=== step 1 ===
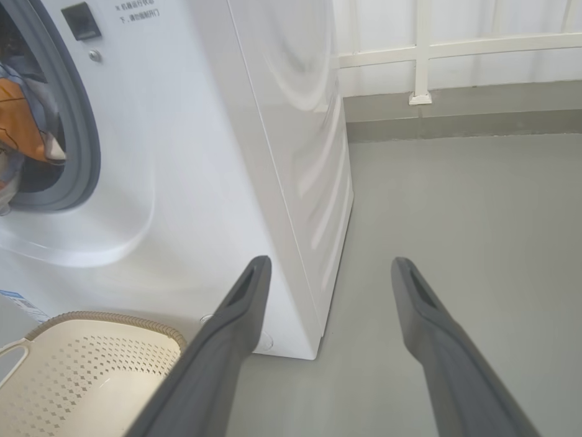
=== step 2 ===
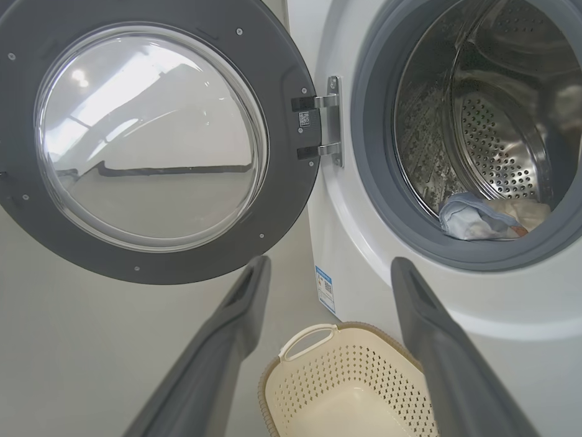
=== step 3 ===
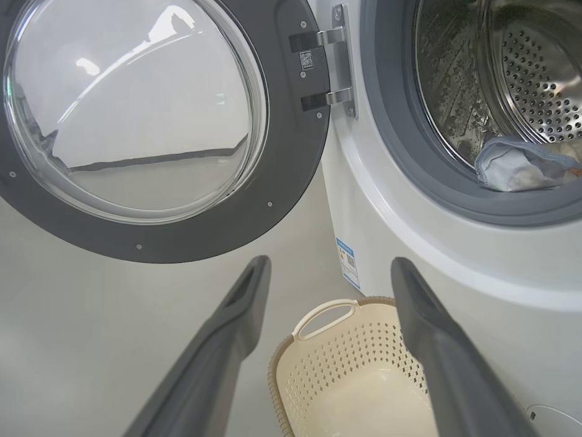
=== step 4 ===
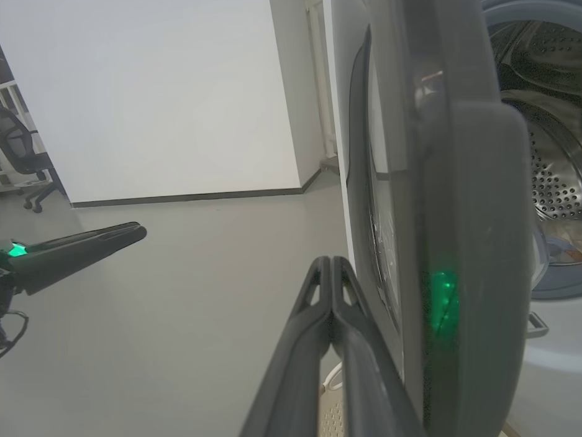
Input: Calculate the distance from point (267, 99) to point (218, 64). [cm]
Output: 33.6 centimeters
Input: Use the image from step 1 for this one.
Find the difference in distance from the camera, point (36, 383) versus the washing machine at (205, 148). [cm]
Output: 21.6 centimeters
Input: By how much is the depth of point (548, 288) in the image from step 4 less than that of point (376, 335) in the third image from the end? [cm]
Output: 20.6 centimeters
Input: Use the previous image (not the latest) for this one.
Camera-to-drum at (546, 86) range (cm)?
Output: 53.9 centimeters
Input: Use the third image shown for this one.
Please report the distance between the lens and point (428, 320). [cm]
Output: 7.1 centimeters
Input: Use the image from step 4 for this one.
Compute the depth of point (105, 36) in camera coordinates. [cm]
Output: 196.9 centimeters
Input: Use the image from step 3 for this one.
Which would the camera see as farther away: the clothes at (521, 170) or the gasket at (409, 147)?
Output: The gasket
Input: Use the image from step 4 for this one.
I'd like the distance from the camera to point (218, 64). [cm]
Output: 187.1 centimeters
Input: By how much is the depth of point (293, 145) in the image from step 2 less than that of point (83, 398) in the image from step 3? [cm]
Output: 9.1 centimeters
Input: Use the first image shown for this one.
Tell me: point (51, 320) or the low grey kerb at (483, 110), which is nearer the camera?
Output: Point (51, 320)
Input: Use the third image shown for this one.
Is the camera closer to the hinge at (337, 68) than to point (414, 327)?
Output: No
